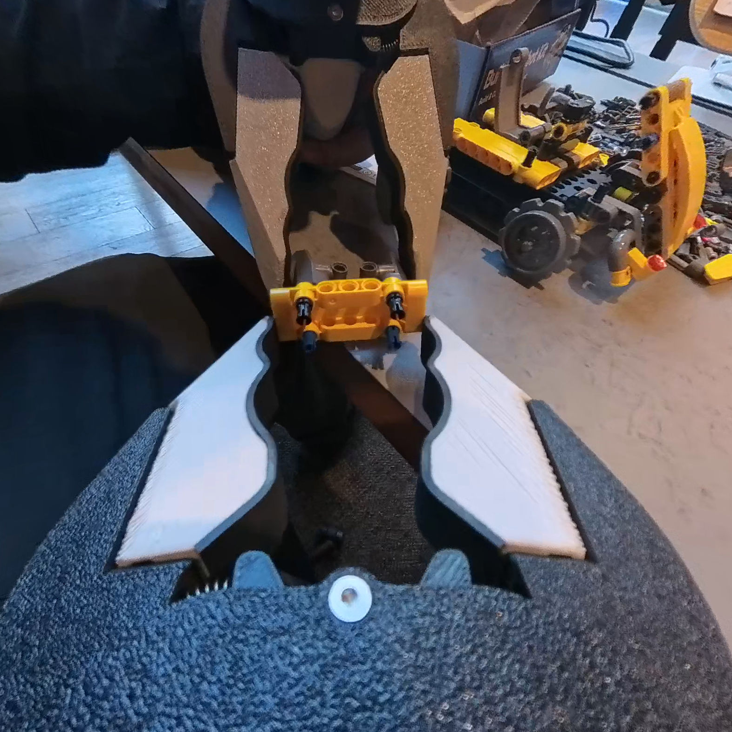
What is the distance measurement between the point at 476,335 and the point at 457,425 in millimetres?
99

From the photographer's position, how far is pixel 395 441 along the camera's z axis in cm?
16.2

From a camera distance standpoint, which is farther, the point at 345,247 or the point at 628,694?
the point at 345,247

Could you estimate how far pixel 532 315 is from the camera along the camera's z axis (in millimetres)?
190

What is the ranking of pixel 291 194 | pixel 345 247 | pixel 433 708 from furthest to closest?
1. pixel 291 194
2. pixel 345 247
3. pixel 433 708

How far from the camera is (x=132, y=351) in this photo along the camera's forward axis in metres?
0.252

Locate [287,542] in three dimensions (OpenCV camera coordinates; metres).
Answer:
(-0.043, 0.095, 0.204)

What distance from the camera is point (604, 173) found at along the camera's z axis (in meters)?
0.228

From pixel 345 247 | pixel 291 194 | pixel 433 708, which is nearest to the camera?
pixel 433 708

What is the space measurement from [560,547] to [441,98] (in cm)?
16.9

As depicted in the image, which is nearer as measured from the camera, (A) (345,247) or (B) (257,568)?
(B) (257,568)

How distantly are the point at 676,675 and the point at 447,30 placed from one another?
205 mm

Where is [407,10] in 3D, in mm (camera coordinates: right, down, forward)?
(16, -140, 145)

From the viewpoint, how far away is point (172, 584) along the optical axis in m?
0.056

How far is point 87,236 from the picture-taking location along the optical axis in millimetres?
1192

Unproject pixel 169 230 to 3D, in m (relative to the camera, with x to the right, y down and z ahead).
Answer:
(-0.678, -0.470, 1.263)

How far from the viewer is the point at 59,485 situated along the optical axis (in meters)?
0.192

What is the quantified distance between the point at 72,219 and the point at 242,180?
1.510 m

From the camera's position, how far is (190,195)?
218 millimetres

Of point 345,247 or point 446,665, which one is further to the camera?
point 345,247

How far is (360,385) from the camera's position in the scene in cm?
16.3

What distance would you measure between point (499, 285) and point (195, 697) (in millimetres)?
199

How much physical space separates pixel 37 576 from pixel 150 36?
26.3cm
